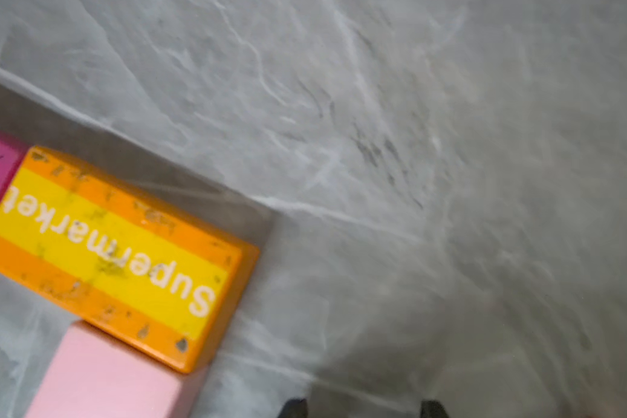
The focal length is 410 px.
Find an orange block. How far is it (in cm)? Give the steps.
Pixel: (144, 270)
Edges: (1, 202), (231, 315)
Span in the image = sqrt((231 - 1)^2 + (315 - 202)^2) = 256 px
True span ≈ 5.9 cm
Distance from the camera = focal length * true span / span in the image = 410 * 5.9 / 256 = 9.4 cm
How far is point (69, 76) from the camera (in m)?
0.115
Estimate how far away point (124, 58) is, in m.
0.115
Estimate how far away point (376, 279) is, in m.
0.105
